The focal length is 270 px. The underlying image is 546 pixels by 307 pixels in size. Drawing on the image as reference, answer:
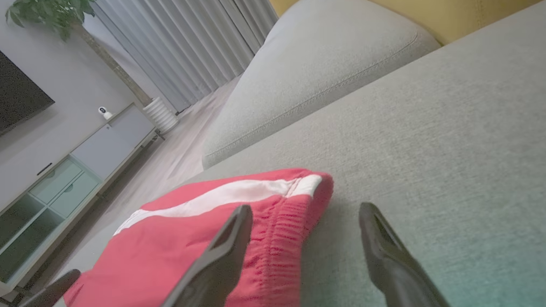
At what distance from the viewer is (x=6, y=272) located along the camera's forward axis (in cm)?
160.7

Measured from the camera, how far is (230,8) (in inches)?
133.50

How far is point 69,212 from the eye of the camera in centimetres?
203.7

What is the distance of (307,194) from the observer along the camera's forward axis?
0.462ft

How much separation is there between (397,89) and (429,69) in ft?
0.120

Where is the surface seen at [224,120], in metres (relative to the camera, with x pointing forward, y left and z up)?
(0.657, 0.112, 0.074)

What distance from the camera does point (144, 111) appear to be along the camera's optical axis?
320.1 cm

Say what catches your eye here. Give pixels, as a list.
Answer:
- garment (204, 244)

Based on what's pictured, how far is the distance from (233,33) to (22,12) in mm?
1999

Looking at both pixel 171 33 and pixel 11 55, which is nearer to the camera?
pixel 11 55

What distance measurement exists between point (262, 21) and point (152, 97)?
67.05 inches

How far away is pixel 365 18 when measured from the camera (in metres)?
0.649

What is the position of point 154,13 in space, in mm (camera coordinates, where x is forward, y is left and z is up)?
(3525, 1395, 1644)

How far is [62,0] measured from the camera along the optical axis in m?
2.853

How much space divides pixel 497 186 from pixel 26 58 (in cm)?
349.9

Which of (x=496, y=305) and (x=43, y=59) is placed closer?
(x=496, y=305)

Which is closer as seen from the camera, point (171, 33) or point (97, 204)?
point (97, 204)

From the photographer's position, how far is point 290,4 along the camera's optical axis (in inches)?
96.81
